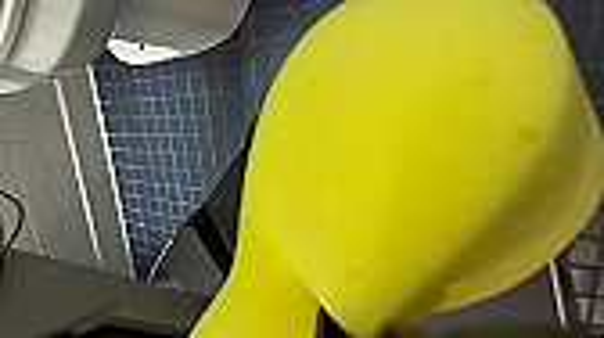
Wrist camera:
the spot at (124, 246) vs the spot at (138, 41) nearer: the spot at (138, 41)
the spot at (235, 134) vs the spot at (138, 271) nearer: the spot at (235, 134)
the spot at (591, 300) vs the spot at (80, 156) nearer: the spot at (591, 300)
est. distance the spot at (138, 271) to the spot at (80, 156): 49 cm
